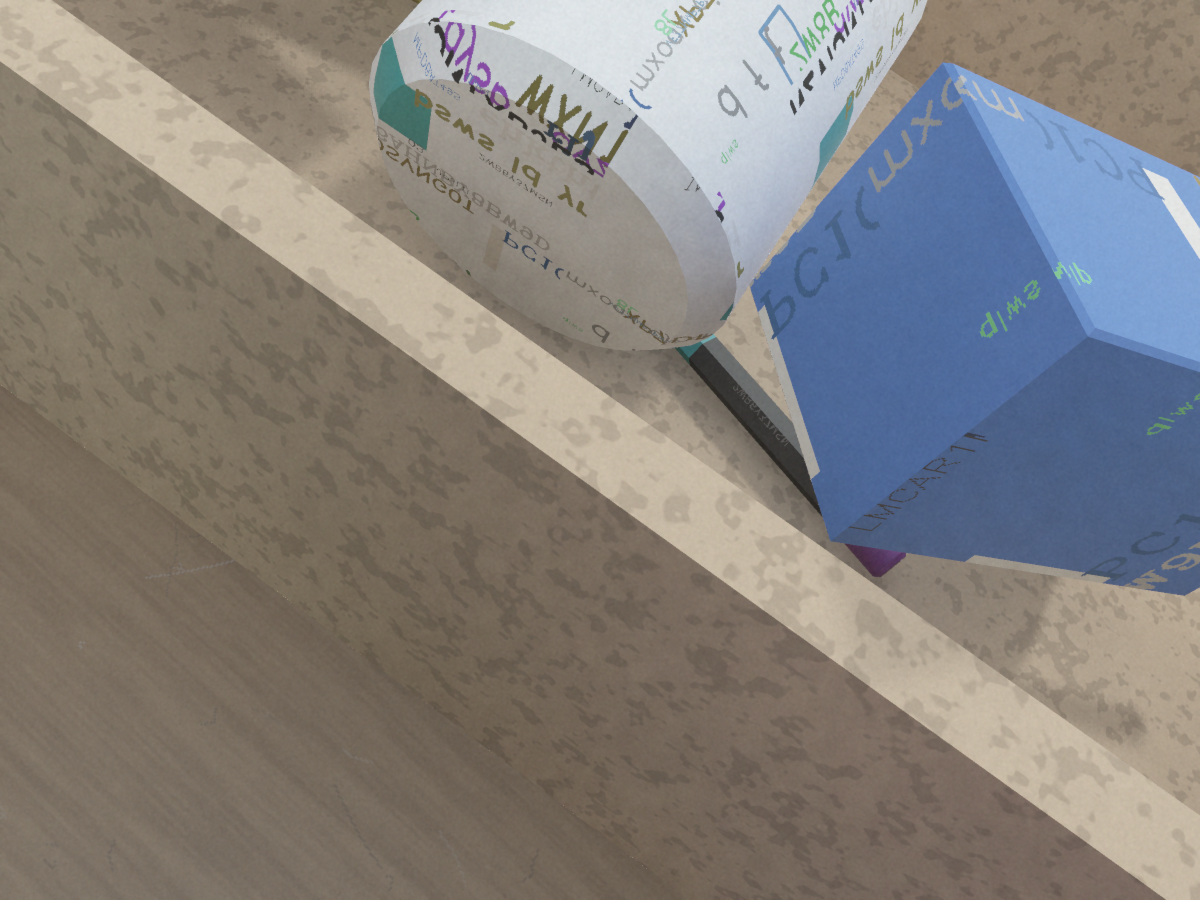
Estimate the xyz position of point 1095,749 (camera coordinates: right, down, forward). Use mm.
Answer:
(56, 34, 123)

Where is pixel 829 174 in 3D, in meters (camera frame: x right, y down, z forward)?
(0.061, -0.074, 0.292)

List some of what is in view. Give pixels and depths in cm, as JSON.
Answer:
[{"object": "box", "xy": [999, 343], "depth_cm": 13.1}]

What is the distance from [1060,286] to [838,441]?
0.126ft

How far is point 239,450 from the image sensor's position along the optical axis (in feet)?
0.518

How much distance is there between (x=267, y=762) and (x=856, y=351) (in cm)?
10.7

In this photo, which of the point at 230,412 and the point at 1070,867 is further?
the point at 230,412

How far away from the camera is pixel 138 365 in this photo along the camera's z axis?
0.516 ft

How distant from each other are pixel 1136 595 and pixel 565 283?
14.5cm

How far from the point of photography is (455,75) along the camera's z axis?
169 millimetres

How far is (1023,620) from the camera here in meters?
0.227

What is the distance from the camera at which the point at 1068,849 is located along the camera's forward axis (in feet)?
0.389

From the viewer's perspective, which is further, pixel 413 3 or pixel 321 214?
pixel 413 3

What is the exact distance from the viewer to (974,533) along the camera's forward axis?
0.514ft

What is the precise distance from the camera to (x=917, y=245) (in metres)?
0.146

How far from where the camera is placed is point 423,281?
130mm

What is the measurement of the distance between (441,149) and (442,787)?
10.6cm

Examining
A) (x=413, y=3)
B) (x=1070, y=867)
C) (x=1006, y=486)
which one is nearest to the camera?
(x=1070, y=867)
